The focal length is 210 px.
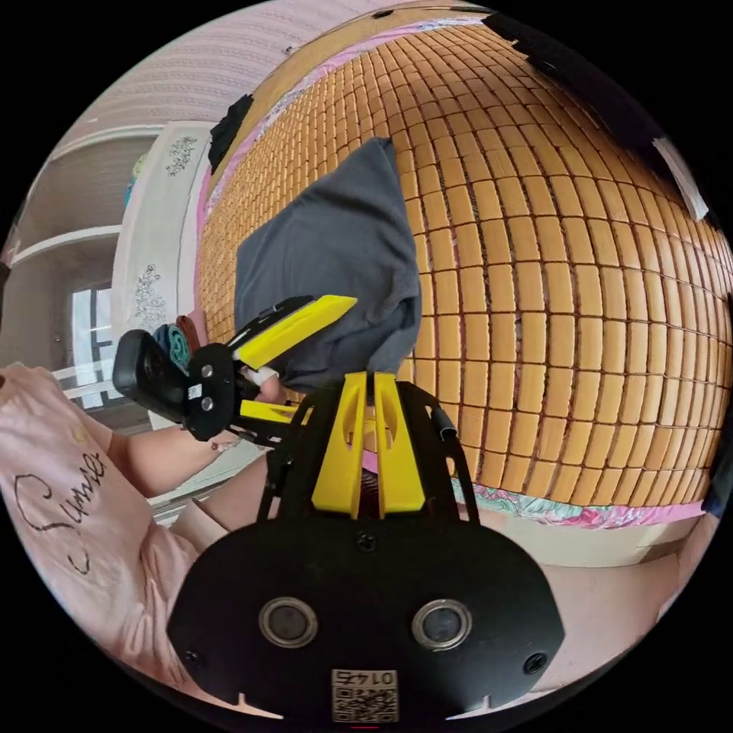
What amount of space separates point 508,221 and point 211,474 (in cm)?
198.6

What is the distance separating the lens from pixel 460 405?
0.630 ft

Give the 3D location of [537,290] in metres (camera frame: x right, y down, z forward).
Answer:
(0.136, -0.067, 0.132)

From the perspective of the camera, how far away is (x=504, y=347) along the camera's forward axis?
15.8 cm

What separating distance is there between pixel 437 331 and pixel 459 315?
0.026 m

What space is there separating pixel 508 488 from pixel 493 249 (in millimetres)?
223

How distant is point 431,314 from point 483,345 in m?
0.057

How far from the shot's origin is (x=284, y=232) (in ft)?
1.027

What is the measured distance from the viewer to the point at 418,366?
0.213 m

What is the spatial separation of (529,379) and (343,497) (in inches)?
6.76

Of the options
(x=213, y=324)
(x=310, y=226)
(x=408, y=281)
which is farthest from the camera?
(x=213, y=324)

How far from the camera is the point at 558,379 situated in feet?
0.435

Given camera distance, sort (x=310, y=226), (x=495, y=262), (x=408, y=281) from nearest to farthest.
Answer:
(x=495, y=262), (x=408, y=281), (x=310, y=226)

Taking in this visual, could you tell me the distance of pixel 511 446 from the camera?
164 mm

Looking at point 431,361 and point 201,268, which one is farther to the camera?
point 201,268

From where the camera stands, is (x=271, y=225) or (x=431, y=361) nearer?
(x=431, y=361)

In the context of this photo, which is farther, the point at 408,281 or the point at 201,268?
the point at 201,268

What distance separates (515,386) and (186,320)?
109.5cm

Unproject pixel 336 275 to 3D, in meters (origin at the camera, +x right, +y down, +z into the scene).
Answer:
(-0.039, -0.124, 0.250)

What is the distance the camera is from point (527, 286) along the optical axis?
136 mm

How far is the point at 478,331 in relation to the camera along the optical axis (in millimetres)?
170

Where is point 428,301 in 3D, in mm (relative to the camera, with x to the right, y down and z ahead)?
(59, -69, 193)

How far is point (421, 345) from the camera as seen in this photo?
0.207 m
